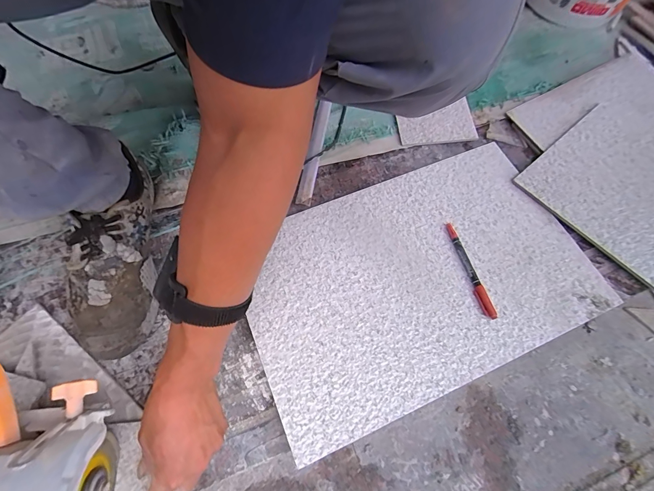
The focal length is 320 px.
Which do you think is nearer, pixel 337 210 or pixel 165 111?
pixel 337 210

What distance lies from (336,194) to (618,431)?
0.647m

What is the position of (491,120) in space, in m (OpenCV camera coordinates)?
(0.320, -0.242, 0.629)

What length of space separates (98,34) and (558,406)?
3.731 feet

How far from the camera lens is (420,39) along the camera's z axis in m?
0.185

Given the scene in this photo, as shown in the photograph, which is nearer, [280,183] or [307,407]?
[280,183]

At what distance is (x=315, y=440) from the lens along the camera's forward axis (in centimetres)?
37.1

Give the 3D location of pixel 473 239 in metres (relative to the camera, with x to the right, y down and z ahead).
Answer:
(0.221, -0.009, 0.490)

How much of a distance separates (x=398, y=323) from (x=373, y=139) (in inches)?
12.85

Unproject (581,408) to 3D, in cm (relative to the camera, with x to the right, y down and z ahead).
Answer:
(46.3, 29.6, 58.9)

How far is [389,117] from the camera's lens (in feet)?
1.947

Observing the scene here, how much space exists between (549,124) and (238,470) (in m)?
0.755

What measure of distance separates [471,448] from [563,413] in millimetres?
187

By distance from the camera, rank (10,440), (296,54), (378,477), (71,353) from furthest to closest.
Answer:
(378,477) → (71,353) → (10,440) → (296,54)

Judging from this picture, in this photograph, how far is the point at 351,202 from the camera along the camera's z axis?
0.504 m

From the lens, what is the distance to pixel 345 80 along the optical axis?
0.229 metres

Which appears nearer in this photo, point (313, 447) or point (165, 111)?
point (313, 447)

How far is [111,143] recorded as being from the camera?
36.7 centimetres

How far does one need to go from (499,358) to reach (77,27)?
0.961 metres

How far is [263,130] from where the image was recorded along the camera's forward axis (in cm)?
19.7

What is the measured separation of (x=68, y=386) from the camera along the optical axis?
31.0 cm

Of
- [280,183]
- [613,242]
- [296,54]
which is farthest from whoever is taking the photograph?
[613,242]

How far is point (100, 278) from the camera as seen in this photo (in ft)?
1.313
